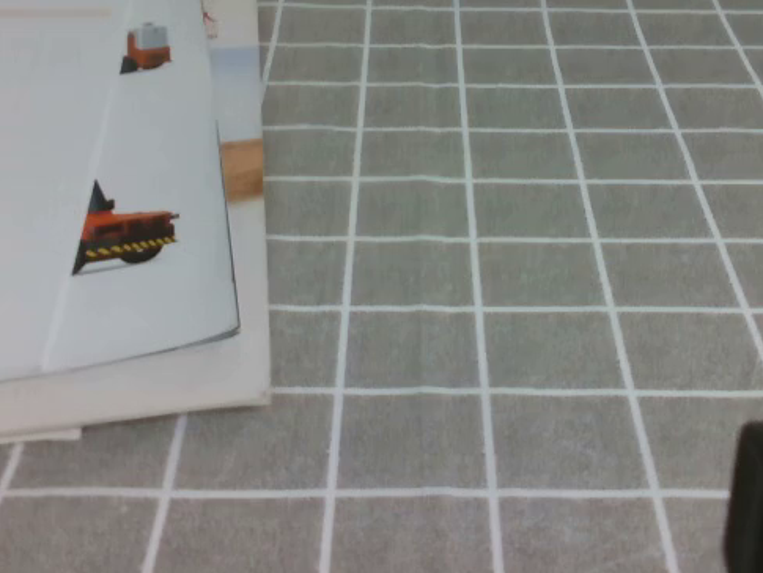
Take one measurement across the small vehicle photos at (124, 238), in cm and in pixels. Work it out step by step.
Physical size ≈ 3.2 cm
Edge pixels: (84, 228), (161, 247)
Size in the image = √((161 - 84)² + (247 - 228)²) = 79 px
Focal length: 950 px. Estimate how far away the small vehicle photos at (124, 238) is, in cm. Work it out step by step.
Depth = focal length × physical size / size in the image = 950 × 3.2 / 79 = 38.5 cm
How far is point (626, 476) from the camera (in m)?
0.30
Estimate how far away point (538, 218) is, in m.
0.40
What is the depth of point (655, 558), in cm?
27.8
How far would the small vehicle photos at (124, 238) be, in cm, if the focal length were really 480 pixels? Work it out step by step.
Depth = focal length × physical size / size in the image = 480 × 3.2 / 79 = 19.4 cm
